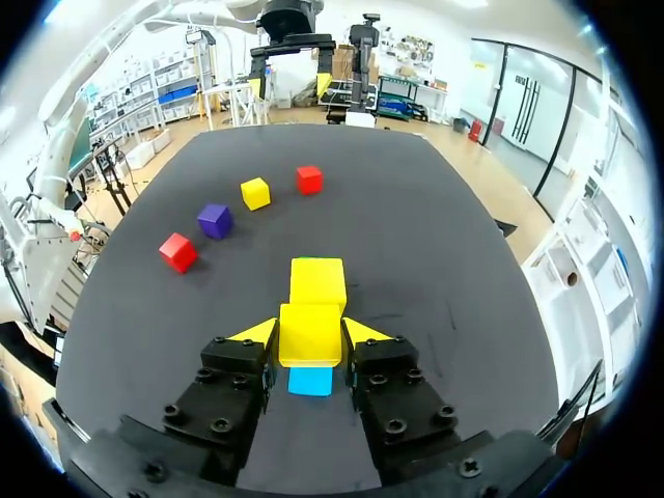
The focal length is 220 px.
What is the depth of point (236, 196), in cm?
31.6
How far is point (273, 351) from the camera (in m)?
0.084
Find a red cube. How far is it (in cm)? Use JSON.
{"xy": [178, 253], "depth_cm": 20.5}
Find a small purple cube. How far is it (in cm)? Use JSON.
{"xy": [215, 220], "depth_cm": 23.7}
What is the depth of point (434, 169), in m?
0.407
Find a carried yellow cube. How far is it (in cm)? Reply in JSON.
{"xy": [316, 277], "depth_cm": 12.2}
